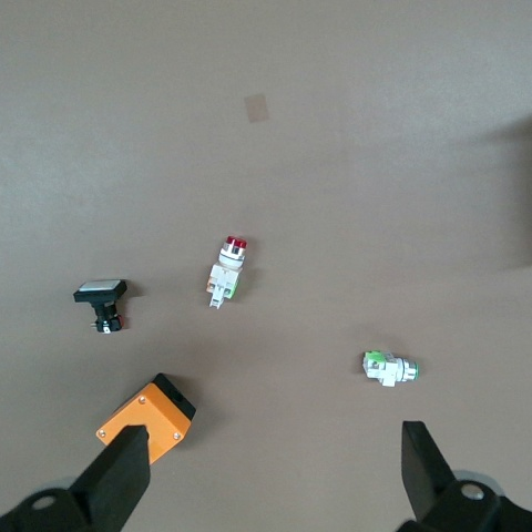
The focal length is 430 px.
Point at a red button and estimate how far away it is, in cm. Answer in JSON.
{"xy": [225, 273], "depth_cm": 49.0}
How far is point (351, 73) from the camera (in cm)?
48.1
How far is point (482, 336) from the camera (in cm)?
54.0
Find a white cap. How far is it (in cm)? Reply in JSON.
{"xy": [103, 304], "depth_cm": 49.9}
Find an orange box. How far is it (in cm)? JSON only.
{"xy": [145, 412], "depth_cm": 48.2}
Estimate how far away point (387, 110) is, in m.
0.489
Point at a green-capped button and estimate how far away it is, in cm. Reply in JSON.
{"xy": [392, 368], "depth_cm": 50.5}
